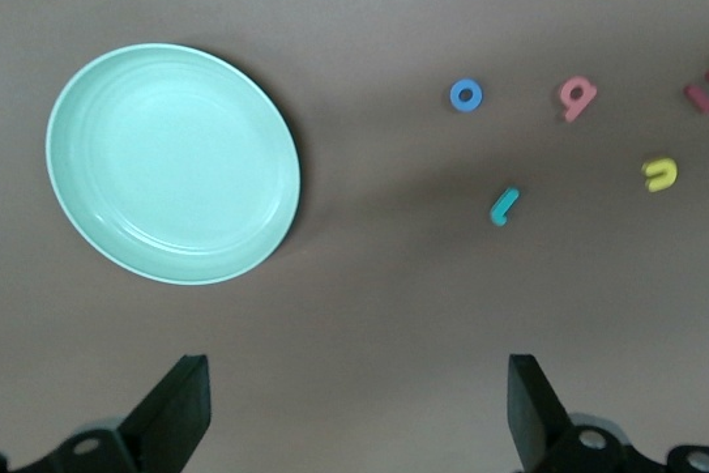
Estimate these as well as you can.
alignment offset from the gripper's centerline to the green plate near [171, 156] - left 17 centimetres, up 6 centimetres
forward TCP travel left to the green plate near [171, 156] - 25 centimetres
